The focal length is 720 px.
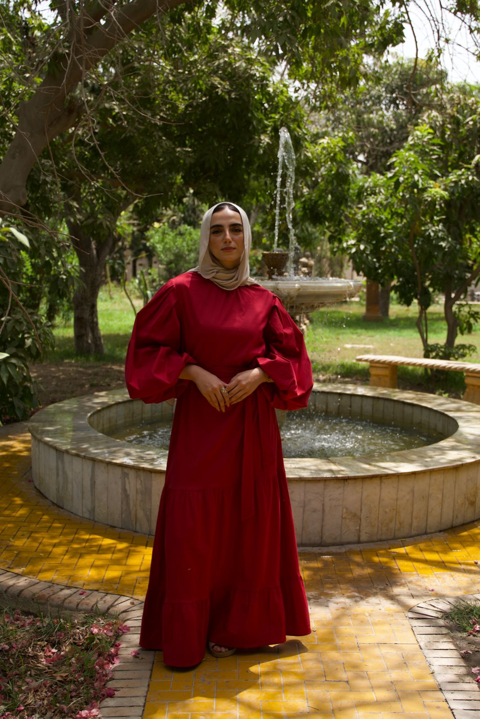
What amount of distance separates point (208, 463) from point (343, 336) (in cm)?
1235

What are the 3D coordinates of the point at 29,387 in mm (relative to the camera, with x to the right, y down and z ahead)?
(-1934, 258, 6617)

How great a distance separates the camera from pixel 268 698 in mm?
2588

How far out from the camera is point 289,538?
116 inches

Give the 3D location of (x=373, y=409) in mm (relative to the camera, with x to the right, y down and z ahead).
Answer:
(1229, 463, 6664)

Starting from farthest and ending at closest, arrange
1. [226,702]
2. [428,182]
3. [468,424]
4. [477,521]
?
[428,182] → [468,424] → [477,521] → [226,702]

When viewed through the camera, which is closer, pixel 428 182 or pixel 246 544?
pixel 246 544

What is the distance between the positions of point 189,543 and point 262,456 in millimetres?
433

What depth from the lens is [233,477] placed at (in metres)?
2.81

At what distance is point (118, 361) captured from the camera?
443 inches

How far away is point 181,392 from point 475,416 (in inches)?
144

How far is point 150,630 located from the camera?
2.86 m

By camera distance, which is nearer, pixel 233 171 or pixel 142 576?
pixel 142 576

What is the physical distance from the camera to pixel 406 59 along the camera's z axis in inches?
790

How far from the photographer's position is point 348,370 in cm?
1046

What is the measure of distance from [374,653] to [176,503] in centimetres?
103

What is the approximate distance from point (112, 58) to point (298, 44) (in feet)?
5.61

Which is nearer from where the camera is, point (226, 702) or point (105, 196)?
point (226, 702)

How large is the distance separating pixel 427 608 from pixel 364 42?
5669 millimetres

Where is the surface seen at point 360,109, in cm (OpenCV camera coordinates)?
(308, -643, 1853)

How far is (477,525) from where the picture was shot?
4.50 meters

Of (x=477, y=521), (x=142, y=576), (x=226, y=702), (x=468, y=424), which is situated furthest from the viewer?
(x=468, y=424)

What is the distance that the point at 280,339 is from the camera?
9.41ft
